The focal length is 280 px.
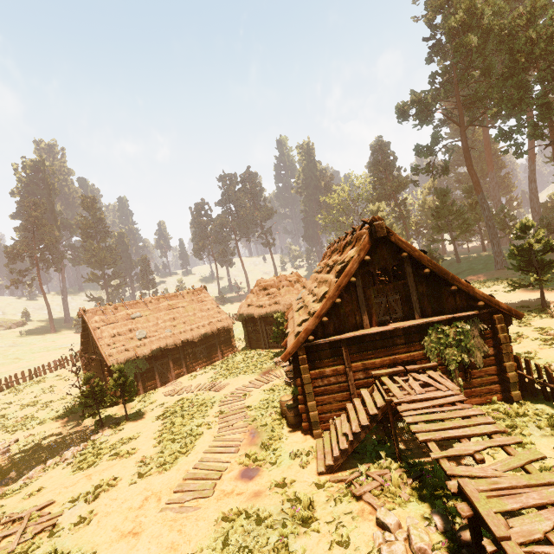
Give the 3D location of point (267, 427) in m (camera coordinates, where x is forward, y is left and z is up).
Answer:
(12.41, 0.45, -6.73)

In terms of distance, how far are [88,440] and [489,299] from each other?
74.9 ft

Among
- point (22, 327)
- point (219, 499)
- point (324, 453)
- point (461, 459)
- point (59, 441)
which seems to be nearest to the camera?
point (461, 459)

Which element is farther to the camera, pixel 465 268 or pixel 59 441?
pixel 465 268

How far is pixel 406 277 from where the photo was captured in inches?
441

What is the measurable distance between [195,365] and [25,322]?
67275 mm

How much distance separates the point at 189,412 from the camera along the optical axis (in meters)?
15.8

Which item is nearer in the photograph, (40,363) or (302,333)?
(302,333)

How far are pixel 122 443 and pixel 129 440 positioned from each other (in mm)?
368

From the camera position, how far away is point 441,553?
534cm

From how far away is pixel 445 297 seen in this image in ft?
36.8

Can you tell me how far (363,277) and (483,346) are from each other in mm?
11889

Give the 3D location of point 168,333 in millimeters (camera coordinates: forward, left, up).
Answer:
(25562, 10025, -5232)

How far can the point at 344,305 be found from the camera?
11.4 meters

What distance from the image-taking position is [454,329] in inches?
424

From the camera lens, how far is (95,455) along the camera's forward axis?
13594mm

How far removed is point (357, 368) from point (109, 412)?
1954 centimetres

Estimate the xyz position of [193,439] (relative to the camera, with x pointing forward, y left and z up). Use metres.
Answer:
(12.59, 3.80, -7.38)

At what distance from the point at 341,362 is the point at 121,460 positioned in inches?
415

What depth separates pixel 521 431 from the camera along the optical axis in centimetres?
880

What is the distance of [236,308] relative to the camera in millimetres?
61594

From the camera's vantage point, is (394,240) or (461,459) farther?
(394,240)

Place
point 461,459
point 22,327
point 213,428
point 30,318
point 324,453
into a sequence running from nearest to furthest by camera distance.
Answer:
point 461,459
point 324,453
point 213,428
point 22,327
point 30,318
